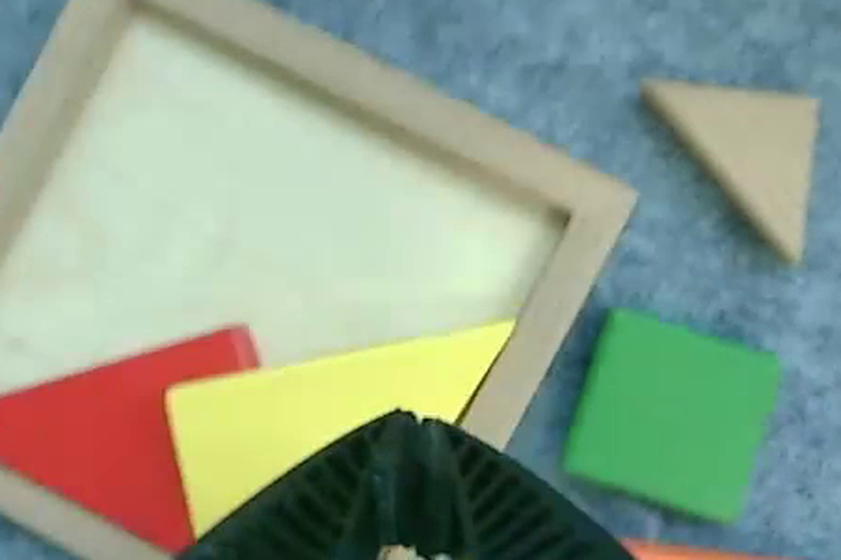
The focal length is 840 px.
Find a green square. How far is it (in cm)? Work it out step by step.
Position in the image: (676, 406)
Endpoints: (585, 388), (759, 442)
Size in the image = sqrt((759 - 585)**2 + (442 - 388)**2) = 182 px
Physical size ~ 3.5 cm
Depth = focal length * physical size / size in the image = 840 * 3.5 / 182 = 16.2 cm
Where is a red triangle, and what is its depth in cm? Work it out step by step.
Position in the image: (84, 434)
Endpoints: (88, 371), (136, 535)
Size in the image = sqrt((136 - 88)**2 + (535 - 371)**2) = 171 px
Physical size ~ 3.4 cm
Depth = focal length * physical size / size in the image = 840 * 3.4 / 171 = 16.7 cm
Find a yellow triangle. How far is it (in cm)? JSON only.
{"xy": [246, 426], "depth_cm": 16.3}
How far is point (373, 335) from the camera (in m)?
0.17
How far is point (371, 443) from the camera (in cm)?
11.1
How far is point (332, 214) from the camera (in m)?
0.17
